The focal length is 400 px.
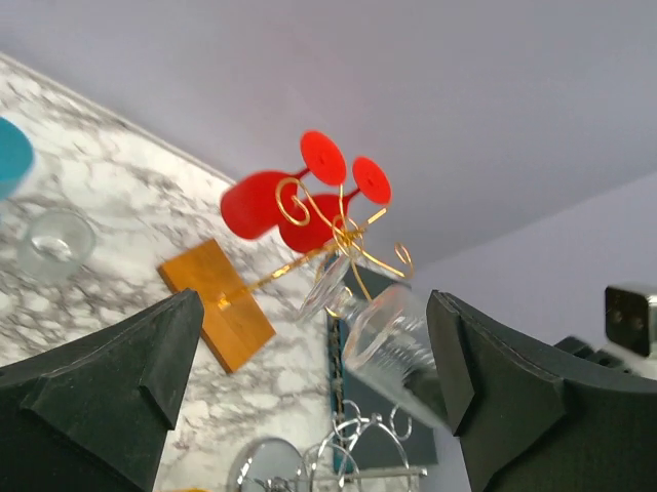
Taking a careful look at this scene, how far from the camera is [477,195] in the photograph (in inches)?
35.66

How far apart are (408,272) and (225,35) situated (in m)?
0.797

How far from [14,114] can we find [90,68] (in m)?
0.133

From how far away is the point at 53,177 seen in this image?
59.1 cm

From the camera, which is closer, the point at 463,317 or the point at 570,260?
the point at 463,317

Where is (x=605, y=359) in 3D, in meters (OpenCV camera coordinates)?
(0.168, 0.067, 0.245)

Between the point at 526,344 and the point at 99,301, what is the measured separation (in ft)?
2.005

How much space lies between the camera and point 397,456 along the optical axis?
32.42 inches

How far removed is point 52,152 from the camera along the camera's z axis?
604mm

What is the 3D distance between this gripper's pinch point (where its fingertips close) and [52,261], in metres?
0.495

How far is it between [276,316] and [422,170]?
423 millimetres

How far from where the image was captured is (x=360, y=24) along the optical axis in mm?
582

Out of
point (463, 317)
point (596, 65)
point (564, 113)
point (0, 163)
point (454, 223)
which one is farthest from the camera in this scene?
point (454, 223)

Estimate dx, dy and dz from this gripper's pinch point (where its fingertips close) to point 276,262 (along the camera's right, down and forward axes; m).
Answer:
(-0.110, 0.006, 0.700)

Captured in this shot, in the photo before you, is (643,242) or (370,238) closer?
(643,242)

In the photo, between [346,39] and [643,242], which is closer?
[346,39]

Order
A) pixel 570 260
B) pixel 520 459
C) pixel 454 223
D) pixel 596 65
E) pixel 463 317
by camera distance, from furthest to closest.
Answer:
pixel 454 223, pixel 570 260, pixel 596 65, pixel 463 317, pixel 520 459

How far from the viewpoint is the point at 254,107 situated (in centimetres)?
70.6

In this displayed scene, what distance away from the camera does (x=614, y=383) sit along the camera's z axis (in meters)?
0.067

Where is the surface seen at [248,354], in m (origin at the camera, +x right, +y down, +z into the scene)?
(-0.143, 0.178, 0.692)

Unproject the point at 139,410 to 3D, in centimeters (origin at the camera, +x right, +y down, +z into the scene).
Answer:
(-5.1, 4.2, 10.4)

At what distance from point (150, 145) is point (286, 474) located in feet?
2.051

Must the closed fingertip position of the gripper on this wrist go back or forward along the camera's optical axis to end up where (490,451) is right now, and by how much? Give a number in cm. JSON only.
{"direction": "back", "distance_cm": 5.1}

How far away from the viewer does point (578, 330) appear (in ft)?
2.679

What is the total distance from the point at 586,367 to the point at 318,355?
78.2 cm

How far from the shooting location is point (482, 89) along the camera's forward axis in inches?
26.59

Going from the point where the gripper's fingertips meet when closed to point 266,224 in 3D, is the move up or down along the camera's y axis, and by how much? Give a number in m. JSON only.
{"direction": "up", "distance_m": 0.053}
